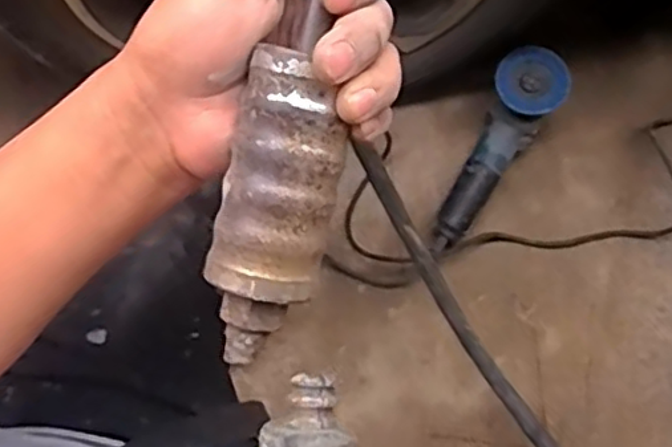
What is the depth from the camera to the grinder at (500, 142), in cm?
104.4
